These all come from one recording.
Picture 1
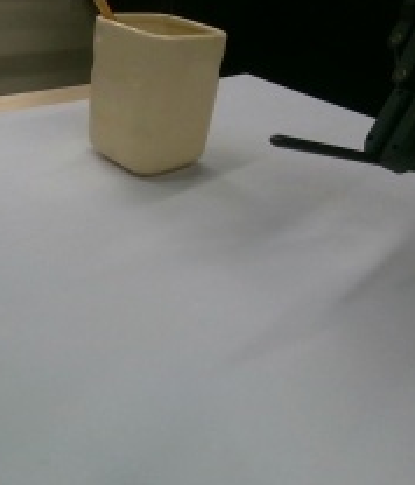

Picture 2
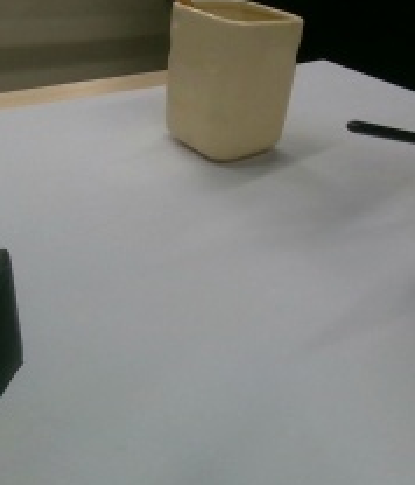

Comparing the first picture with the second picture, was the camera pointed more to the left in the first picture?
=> No
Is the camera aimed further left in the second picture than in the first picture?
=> Yes
